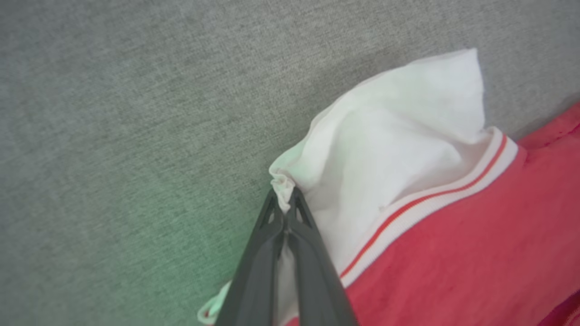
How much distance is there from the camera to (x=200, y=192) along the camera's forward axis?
0.114 m

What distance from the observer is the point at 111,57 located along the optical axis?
0.355 feet

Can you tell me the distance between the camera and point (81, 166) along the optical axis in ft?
0.354

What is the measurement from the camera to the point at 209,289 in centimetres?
11.8

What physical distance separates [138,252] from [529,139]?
0.795 feet

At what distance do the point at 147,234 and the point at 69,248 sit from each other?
0.041 meters

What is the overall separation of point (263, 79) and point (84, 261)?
0.132 metres

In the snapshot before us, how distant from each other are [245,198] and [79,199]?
0.083 metres

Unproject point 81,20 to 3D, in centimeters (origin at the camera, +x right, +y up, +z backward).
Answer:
(-10.4, 6.9, -10.7)

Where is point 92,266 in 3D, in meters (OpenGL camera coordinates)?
(-0.101, -0.057, -0.110)

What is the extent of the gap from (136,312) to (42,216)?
69 mm

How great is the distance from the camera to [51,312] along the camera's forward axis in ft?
0.359

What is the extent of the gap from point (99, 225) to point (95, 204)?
11 millimetres

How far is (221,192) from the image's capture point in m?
0.116

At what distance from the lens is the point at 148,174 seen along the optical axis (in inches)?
4.38

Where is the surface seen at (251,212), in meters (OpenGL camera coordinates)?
(-0.019, -0.029, -0.118)

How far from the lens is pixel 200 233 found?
11.5 cm

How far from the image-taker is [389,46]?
0.406 ft
